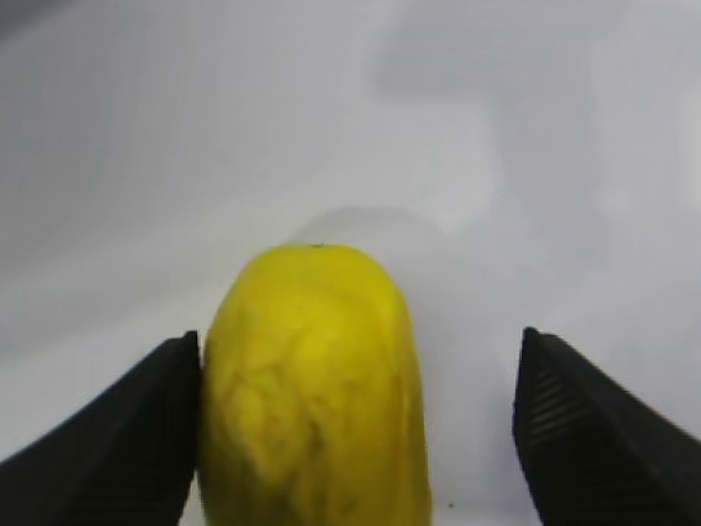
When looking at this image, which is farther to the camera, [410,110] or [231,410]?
[410,110]

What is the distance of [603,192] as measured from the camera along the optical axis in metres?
0.18

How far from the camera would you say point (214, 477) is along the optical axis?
108 millimetres

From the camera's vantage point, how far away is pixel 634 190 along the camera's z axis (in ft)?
0.61

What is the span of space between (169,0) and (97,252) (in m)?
0.06

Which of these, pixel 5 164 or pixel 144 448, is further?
pixel 5 164

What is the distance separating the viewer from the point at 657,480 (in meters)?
0.07

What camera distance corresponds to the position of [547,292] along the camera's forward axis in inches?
6.85

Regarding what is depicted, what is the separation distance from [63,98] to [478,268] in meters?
0.11

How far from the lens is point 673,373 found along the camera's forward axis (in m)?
0.18

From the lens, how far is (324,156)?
0.530ft

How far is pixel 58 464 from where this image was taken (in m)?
0.08

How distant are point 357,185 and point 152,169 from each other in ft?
0.17

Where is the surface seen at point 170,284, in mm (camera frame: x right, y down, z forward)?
(-41, 5, 147)

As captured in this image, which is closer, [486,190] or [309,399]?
[309,399]

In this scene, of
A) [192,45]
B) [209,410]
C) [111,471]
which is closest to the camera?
[111,471]

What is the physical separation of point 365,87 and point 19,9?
0.273ft

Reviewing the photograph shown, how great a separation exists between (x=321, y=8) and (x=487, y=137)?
0.06 meters

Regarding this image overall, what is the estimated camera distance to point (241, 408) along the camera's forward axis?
105mm

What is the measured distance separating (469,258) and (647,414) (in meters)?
0.08

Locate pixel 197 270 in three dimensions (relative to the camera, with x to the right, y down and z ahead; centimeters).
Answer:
(-3.6, 0.2, 14.9)

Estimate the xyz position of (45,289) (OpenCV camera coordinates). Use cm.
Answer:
(-6.6, 0.6, 14.0)

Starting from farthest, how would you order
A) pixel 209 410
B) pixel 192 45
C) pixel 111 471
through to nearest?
pixel 192 45 → pixel 209 410 → pixel 111 471
